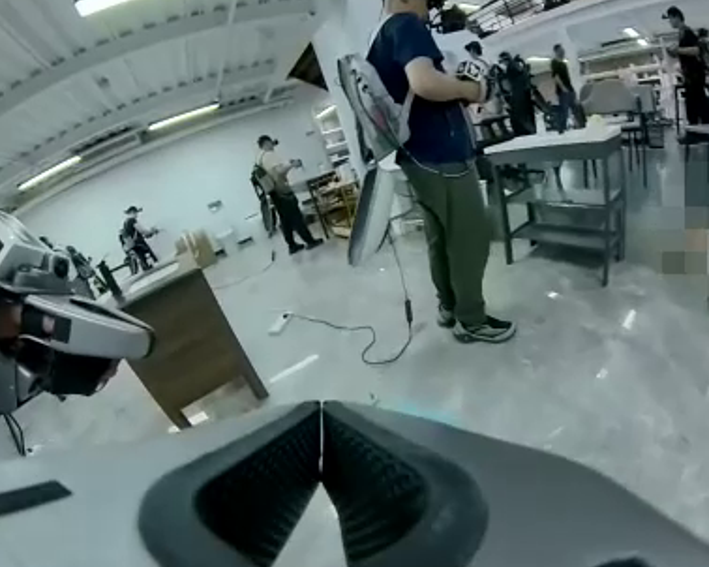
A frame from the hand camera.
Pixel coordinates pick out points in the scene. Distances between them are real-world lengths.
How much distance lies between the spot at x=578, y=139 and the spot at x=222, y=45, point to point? Approximately 3.70 meters
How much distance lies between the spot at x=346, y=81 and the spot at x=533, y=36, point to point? Approximately 6.91 meters
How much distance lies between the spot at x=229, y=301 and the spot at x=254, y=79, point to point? Approximately 3.42 meters
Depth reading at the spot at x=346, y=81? Approximately 0.90 meters
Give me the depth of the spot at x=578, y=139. Approximately 1.13 meters
